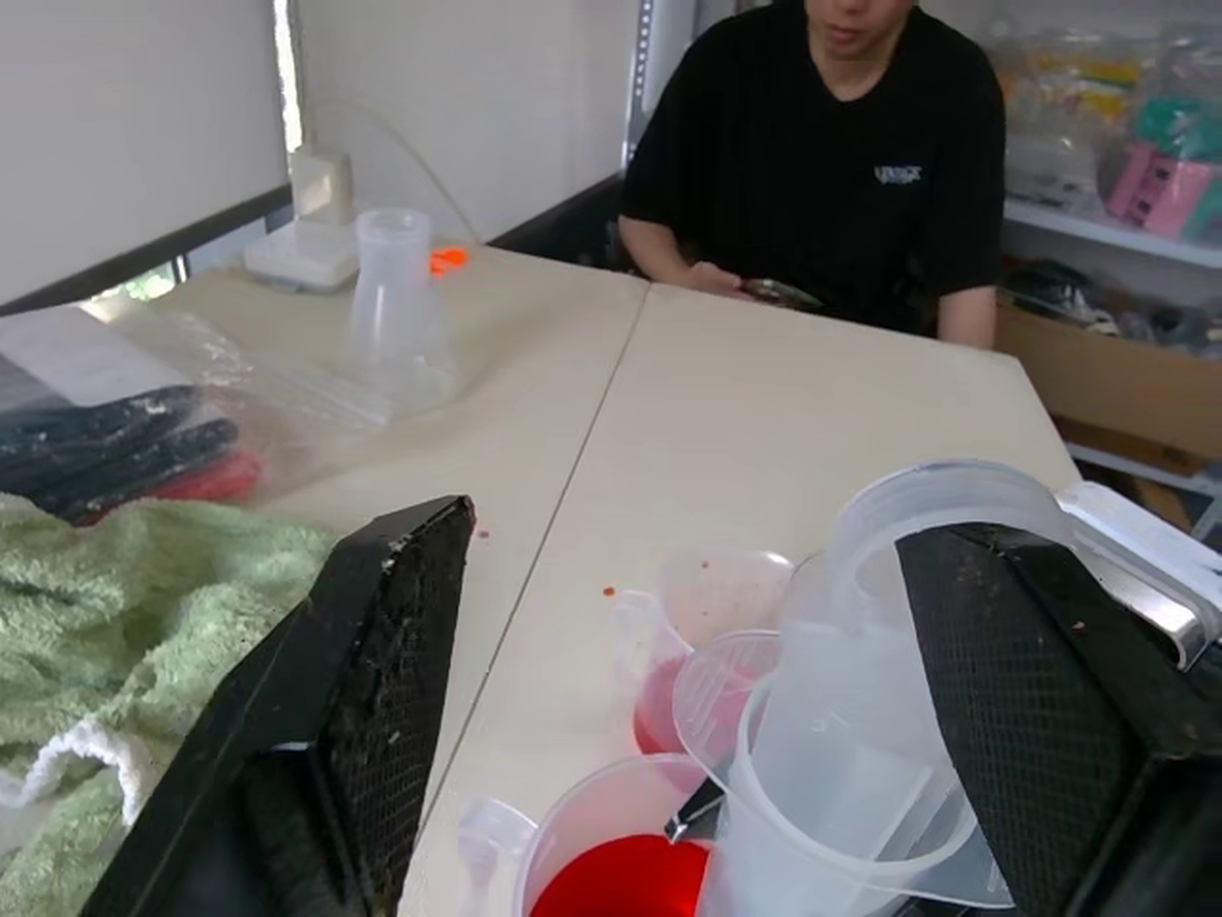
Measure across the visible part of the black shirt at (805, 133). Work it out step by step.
Actual size ≈ 44.2 cm
Edge pixels: (671, 82), (1000, 209)
Apparent size = √((1000 − 671)² + (209 − 82)²) = 353 px
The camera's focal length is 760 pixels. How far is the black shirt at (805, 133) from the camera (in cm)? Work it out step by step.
Depth = focal length × actual size / apparent size = 760 × 44.2 / 353 = 95.2 cm
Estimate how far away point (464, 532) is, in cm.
10.0
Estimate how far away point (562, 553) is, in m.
0.454
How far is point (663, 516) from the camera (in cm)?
49.7
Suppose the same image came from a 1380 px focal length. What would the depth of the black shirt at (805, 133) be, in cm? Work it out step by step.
Depth = focal length × actual size / apparent size = 1380 × 44.2 / 353 = 172.8 cm
